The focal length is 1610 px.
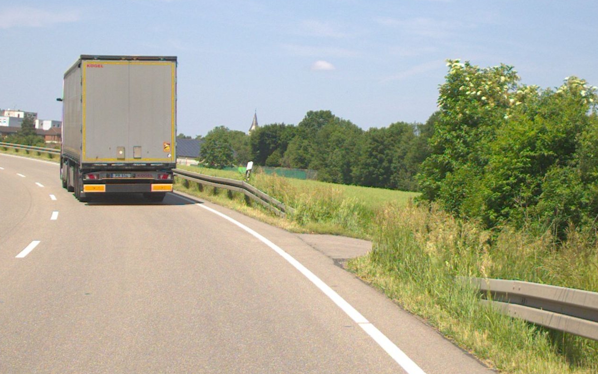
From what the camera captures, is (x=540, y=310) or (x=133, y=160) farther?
(x=133, y=160)

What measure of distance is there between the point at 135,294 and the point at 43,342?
14.0ft

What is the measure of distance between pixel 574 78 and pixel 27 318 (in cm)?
2312

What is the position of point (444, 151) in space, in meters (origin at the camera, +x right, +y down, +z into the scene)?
(3.27, -0.79, 36.21)

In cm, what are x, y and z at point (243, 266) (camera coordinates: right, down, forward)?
(-72, 104, 2117)

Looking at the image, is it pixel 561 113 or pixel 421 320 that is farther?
pixel 561 113

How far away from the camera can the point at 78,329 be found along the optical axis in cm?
1394

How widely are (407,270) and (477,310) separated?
5.13 meters

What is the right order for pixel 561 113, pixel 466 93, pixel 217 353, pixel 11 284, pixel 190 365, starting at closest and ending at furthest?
pixel 190 365
pixel 217 353
pixel 11 284
pixel 561 113
pixel 466 93

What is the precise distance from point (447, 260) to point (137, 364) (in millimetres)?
5459

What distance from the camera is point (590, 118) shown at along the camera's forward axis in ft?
101

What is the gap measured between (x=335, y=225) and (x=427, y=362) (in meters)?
17.8

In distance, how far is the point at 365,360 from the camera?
12.1 metres

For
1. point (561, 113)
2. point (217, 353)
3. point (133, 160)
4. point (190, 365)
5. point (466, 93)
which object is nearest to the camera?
point (190, 365)

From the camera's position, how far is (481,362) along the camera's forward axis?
1180 cm

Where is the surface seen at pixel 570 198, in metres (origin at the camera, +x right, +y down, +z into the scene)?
(4.96, 0.21, 29.46)

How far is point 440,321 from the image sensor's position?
48.1 ft

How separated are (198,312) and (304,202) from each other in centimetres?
1819

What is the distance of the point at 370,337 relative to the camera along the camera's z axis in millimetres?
13448

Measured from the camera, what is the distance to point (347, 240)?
27.2 metres

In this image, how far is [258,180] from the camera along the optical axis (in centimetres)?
4201

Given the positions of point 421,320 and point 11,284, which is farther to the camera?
point 11,284

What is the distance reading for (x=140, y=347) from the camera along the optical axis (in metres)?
12.8
